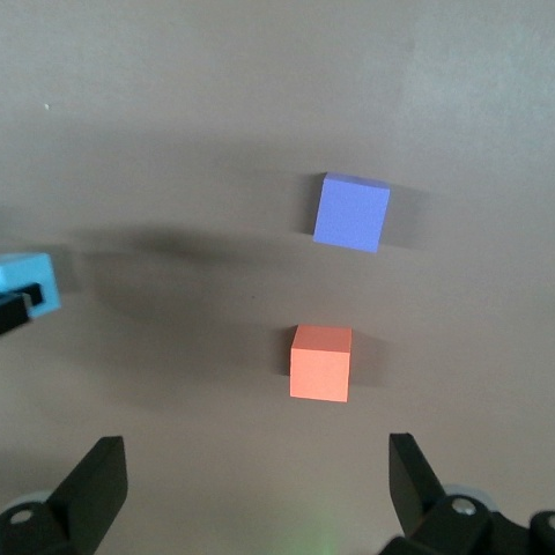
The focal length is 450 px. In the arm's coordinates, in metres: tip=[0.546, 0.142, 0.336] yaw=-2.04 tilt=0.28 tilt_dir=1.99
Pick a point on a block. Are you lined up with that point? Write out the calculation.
Block: pixel (5, 278)
Going straight down, the gripper lands at: (326, 245)
Gap right in the picture ≈ -0.305 m
Gap up in the picture ≈ -0.028 m
Picture right, in the arm's axes = (cos(yaw), sin(yaw)) = (cos(-2.04), sin(-2.04)) = (-0.452, -0.892)
Picture up, in the arm's axes = (-sin(yaw), cos(yaw)) = (0.892, -0.452)
Move = gap right × picture right + gap up × picture up = -0.305 × (-0.452, -0.892) + (-0.028) × (0.892, -0.452) = (0.113, 0.285) m
Target = tip + move = (0.546, 0.142) + (0.113, 0.285) = (0.659, 0.427) m
Distance to move = √(0.113² + 0.285²) = 0.307 m
Lined up (within 0.02 m)? 0.307 ≥ 0.02, so no
